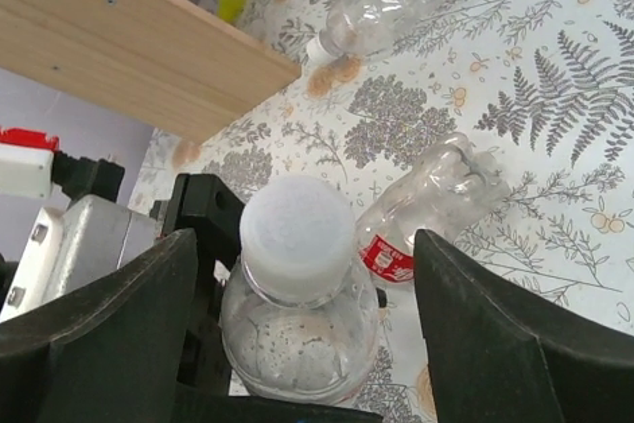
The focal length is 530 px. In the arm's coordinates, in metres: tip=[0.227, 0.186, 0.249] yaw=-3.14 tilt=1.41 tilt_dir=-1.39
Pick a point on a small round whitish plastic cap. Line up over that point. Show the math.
Small round whitish plastic cap: pixel (298, 224)
Where the gripper would land: (303, 243)
Offset right in the picture ≈ 0.004 m
Offset up in the picture ≈ 0.003 m
Picture right, in the arm's axes = (cos(yaw), sin(yaw)) = (cos(-3.14), sin(-3.14)) = (-1.000, -0.002)
Picture up, in the arm's axes = (-sin(yaw), cos(yaw)) = (0.002, -1.000)
Move = offset right * picture right + offset up * picture up = 0.004 * (-1.000, -0.002) + 0.003 * (0.002, -1.000) = (-0.004, -0.003) m
Goal = tip + move = (0.227, 0.186) + (-0.004, -0.003) = (0.223, 0.183) m
Length of the move = sqrt((-0.004)^2 + (-0.003)^2) = 0.005 m
Lined up to begin with (within 0.02 m)? 0.005 < 0.02, so yes
